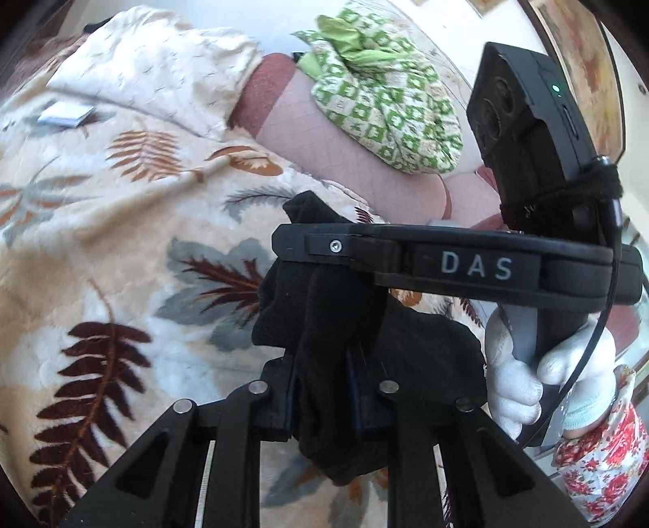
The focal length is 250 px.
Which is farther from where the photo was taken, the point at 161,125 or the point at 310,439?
the point at 161,125

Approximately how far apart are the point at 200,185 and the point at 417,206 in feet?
2.00

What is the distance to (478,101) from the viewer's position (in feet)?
0.28

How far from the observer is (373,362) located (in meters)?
0.10

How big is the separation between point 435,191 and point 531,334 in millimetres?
742

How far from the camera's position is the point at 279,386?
8.2 cm

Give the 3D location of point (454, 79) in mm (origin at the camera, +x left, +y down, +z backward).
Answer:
(-488, -723, -626)

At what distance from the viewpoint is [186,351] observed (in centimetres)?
14.7

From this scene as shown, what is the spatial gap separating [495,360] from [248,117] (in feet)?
1.82

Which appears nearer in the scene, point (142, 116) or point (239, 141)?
point (142, 116)

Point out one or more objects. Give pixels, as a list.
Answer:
- black pants (324, 325)

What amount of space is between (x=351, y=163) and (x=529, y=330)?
1.843ft

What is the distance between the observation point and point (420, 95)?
1.320 feet

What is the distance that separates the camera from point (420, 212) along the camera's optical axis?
0.70 meters

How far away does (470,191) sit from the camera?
86.4 cm

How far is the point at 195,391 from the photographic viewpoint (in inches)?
5.23

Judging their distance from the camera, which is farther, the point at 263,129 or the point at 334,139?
the point at 334,139

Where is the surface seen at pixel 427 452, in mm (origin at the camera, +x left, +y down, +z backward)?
(-27, 47, -49)
